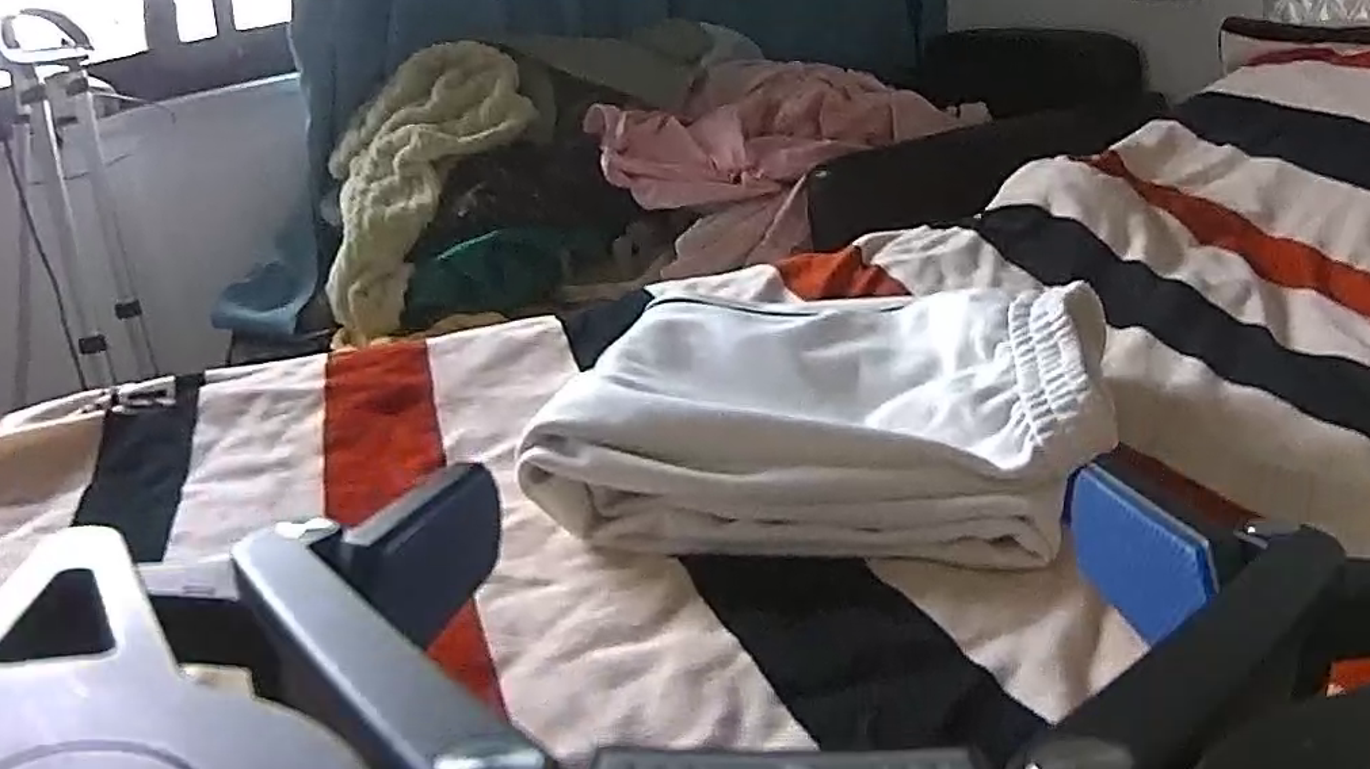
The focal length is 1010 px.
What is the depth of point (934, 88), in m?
2.175
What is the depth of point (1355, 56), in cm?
111.5
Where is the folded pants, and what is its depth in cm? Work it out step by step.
Pixel: (828, 440)
Endpoints: (526, 429), (1117, 429)
Apparent size = 1117 - 526 = 591 px
Physical size ~ 32.2 cm
Distance = focal length * physical size / apparent size = 1010 * 32.2 / 591 = 55.0 cm
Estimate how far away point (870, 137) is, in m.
1.647
